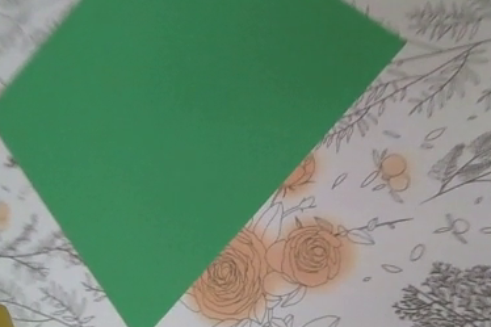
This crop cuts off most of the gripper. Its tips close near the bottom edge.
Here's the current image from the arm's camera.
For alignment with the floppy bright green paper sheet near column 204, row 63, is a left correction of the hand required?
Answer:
Yes
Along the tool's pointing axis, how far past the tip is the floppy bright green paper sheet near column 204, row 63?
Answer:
197 mm
